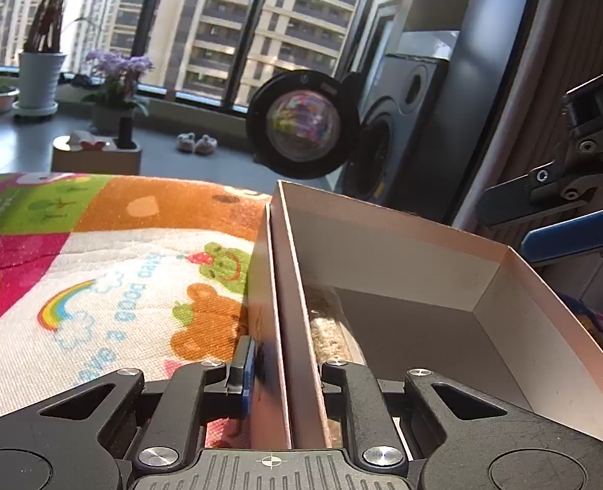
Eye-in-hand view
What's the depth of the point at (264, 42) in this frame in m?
~2.18m
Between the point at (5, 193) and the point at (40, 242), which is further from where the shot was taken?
the point at (5, 193)
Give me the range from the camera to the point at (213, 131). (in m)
~2.31m
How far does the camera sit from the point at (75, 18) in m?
~1.81m
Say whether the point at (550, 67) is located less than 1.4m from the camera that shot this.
yes
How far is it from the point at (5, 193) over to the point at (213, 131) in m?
~2.14m
